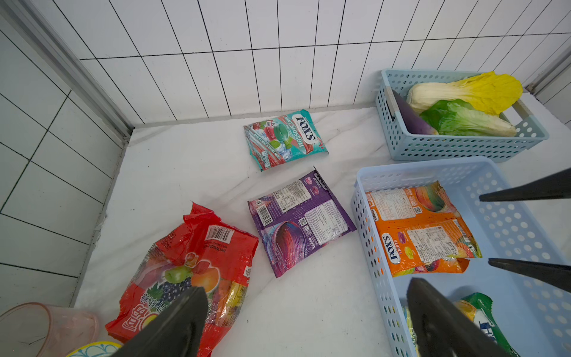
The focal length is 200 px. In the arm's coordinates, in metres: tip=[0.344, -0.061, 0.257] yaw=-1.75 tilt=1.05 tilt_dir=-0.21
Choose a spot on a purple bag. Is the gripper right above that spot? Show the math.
Purple bag: at (300, 217)
Going straight down, the gripper lands at: (286, 311)
Offset right in the picture ≈ 0.021 m
Offset up in the picture ≈ 0.128 m
Picture right, in the arm's axes = (cos(yaw), sin(yaw)) = (cos(-1.75), sin(-1.75)) = (-0.178, -0.984)
Picture up, in the arm's axes = (-sin(yaw), cos(yaw)) = (0.984, -0.178)
Move = offset right × picture right + offset up × picture up = 0.021 × (-0.178, -0.984) + 0.128 × (0.984, -0.178) = (0.122, -0.043) m
Goal = tip + move = (0.344, -0.061) + (0.122, -0.043) = (0.466, -0.104) m
Distance to move = √(0.122² + (-0.043)²) = 0.129 m
Lined up (within 0.02 m)? 0.129 ≥ 0.02, so no
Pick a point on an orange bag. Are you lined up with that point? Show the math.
Orange bag: at (427, 239)
Going straight down, the gripper lands at: (286, 311)
Offset right in the picture ≈ 0.217 m
Offset up in the picture ≈ 0.089 m
Picture right, in the arm's axes = (cos(yaw), sin(yaw)) = (cos(-1.75), sin(-1.75)) = (-0.178, -0.984)
Picture up, in the arm's axes = (-sin(yaw), cos(yaw)) = (0.984, -0.178)
Move = offset right × picture right + offset up × picture up = 0.217 × (-0.178, -0.984) + 0.089 × (0.984, -0.178) = (0.049, -0.229) m
Goal = tip + move = (0.344, -0.061) + (0.049, -0.229) = (0.393, -0.290) m
Distance to move = √(0.049² + (-0.229)²) = 0.234 m
Lined up (within 0.02 m)? 0.234 ≥ 0.02, so no
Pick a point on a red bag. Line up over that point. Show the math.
Red bag: at (203, 255)
Going straight down, the gripper lands at: (286, 311)
Offset right in the picture ≈ -0.119 m
Offset up in the picture ≈ 0.061 m
Picture right, in the arm's axes = (cos(yaw), sin(yaw)) = (cos(-1.75), sin(-1.75)) = (-0.178, -0.984)
Picture up, in the arm's axes = (-sin(yaw), cos(yaw)) = (0.984, -0.178)
Move = offset right × picture right + offset up × picture up = -0.119 × (-0.178, -0.984) + 0.061 × (0.984, -0.178) = (0.081, 0.106) m
Goal = tip + move = (0.344, -0.061) + (0.081, 0.106) = (0.425, 0.045) m
Distance to move = √(0.081² + 0.106²) = 0.133 m
Lined up before moving (within 0.02 m)? 0.133 ≥ 0.02, so no
